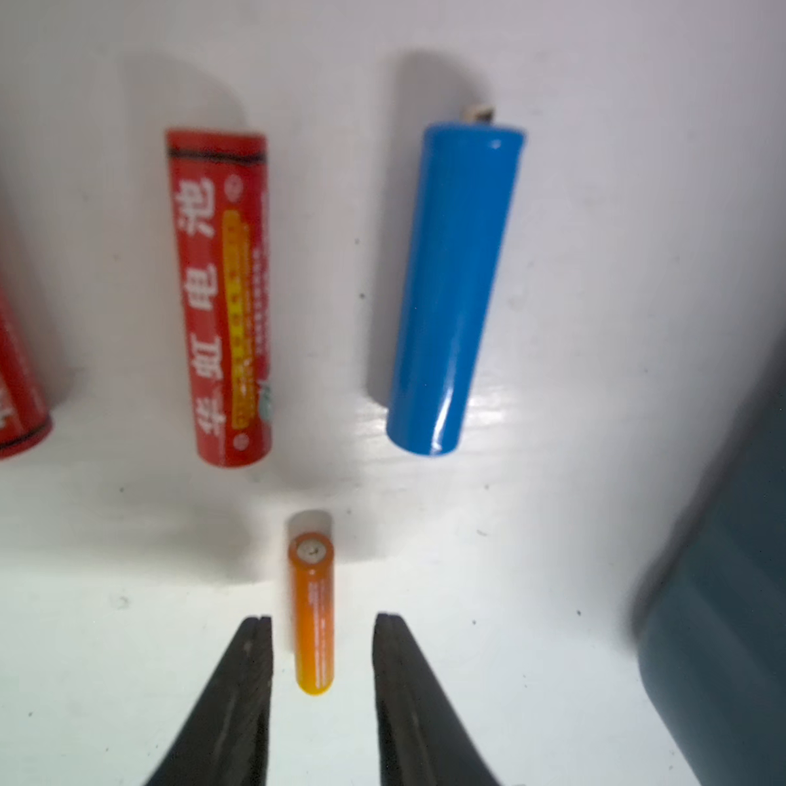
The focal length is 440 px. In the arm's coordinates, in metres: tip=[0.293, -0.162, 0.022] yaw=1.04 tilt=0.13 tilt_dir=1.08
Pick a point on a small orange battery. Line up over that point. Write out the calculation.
Small orange battery: pixel (309, 547)
Going straight down, the gripper lands at: (326, 614)
Error right in the image ≈ -0.003 m
Error up in the image ≈ 0.015 m
Image right, in the arm's axes = (cos(yaw), sin(yaw)) = (cos(1.04), sin(1.04)) = (0.506, 0.862)
Image up, in the arm's axes = (-sin(yaw), cos(yaw)) = (-0.862, 0.506)
Move = error right · image right + error up · image up = -0.003 · (0.506, 0.862) + 0.015 · (-0.862, 0.506) = (-0.014, 0.005) m
New position = tip + move = (0.293, -0.162) + (-0.014, 0.005) = (0.279, -0.157) m
Length of the move = √((-0.014)² + 0.005²) = 0.015 m
Lined up before moving (within 0.02 m)? 0.015 < 0.02, so yes
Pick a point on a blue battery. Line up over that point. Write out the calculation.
Blue battery: pixel (471, 154)
Going straight down, the gripper lands at: (326, 614)
Error right in the image ≈ 0.019 m
Error up in the image ≈ 0.086 m
Image right, in the arm's axes = (cos(yaw), sin(yaw)) = (cos(1.04), sin(1.04)) = (0.506, 0.862)
Image up, in the arm's axes = (-sin(yaw), cos(yaw)) = (-0.862, 0.506)
Move = error right · image right + error up · image up = 0.019 · (0.506, 0.862) + 0.086 · (-0.862, 0.506) = (-0.065, 0.060) m
New position = tip + move = (0.293, -0.162) + (-0.065, 0.060) = (0.228, -0.102) m
Length of the move = √((-0.065)² + 0.060²) = 0.088 m
Lined up before moving (within 0.02 m)? 0.088 ≥ 0.02, so no
